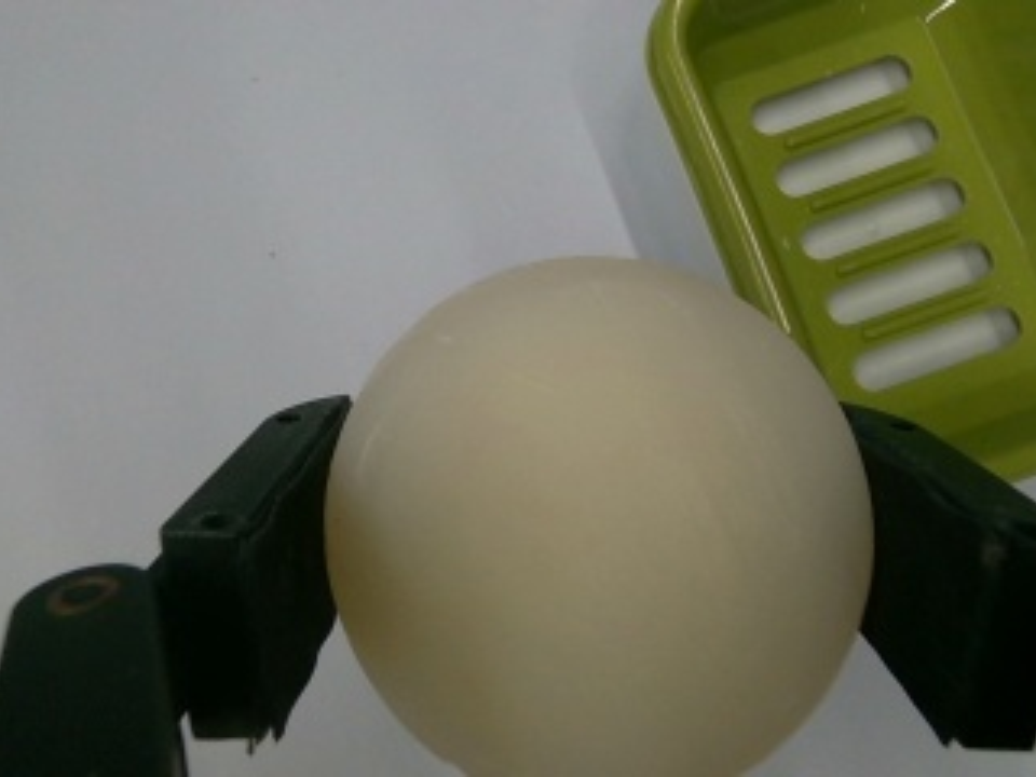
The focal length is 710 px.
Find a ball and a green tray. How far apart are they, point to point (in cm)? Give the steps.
Ball: pixel (597, 522), depth: about 7.1 cm
Green tray: pixel (950, 215), depth: about 17.7 cm
Gap across the image: about 11.7 cm
Depth gap = 17.7 - 7.1 = 10.6 cm
Total distance = sqrt(gap across the image^2 + depth gap^2) = sqrt(11.7^2 + 10.6^2) = 15.8 cm
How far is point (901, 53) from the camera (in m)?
0.18
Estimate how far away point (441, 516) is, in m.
0.07
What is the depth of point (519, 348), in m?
0.07
